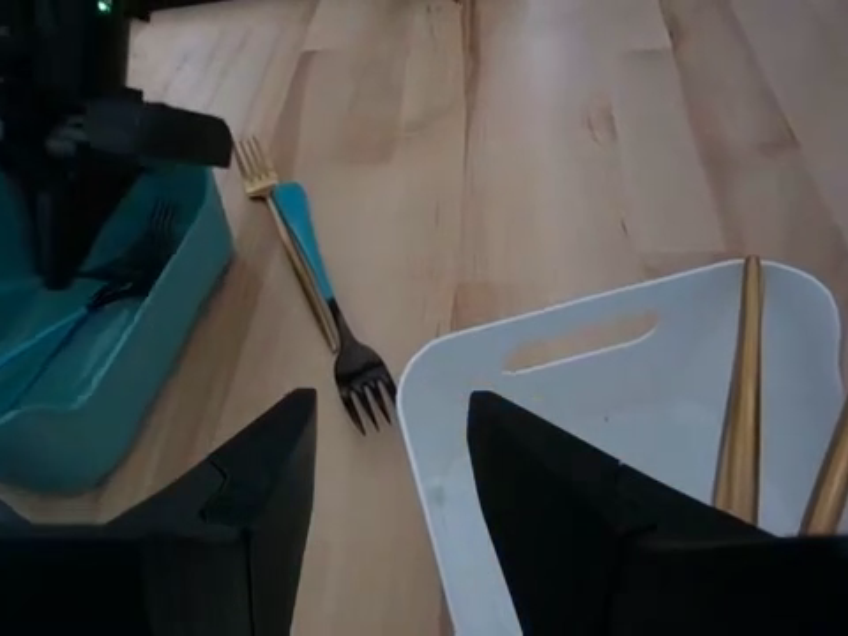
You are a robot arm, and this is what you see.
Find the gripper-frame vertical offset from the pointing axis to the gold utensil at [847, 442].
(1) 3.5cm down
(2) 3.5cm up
1

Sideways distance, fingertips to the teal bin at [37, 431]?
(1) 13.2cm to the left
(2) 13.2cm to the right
1

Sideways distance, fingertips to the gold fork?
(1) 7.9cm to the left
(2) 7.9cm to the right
1

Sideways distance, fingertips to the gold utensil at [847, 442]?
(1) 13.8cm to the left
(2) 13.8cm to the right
2

